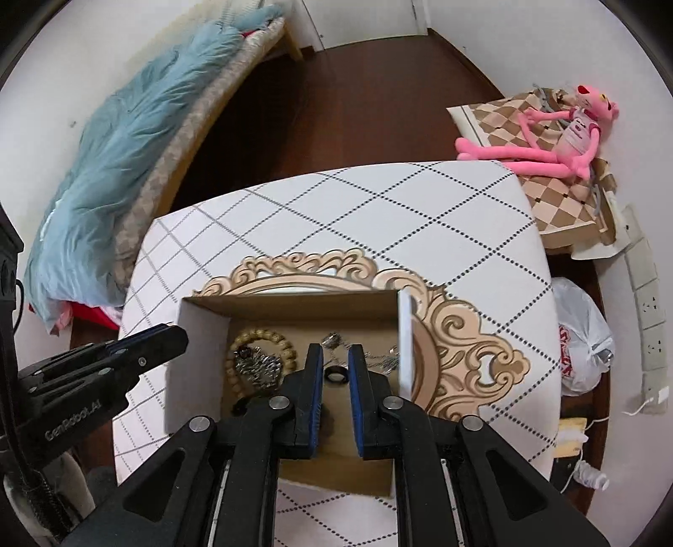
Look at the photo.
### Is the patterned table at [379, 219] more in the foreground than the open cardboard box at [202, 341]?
no

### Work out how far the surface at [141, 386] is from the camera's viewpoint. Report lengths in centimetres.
26.0

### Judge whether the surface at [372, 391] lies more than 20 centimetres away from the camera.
no

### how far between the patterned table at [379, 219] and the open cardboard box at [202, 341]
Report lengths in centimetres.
19.7

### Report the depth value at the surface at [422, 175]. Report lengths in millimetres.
241

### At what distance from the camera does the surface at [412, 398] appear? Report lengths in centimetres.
17.7

